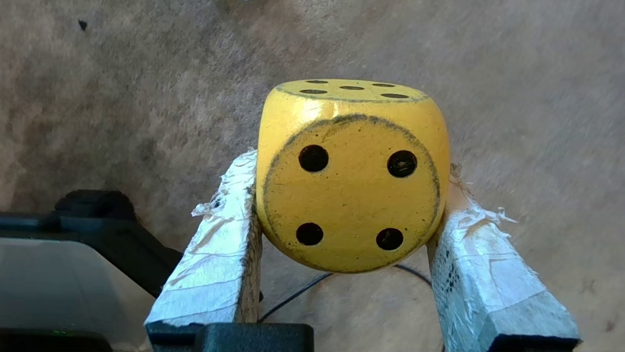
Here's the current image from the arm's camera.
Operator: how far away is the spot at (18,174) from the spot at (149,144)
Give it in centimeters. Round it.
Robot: 23 centimeters
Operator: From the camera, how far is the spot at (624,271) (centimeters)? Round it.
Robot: 59 centimeters
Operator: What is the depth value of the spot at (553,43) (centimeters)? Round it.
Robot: 52 centimeters
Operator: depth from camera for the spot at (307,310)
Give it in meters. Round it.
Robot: 0.59 meters
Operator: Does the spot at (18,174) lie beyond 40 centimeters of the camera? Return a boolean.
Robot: true
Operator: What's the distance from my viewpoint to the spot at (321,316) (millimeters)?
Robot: 590 millimeters
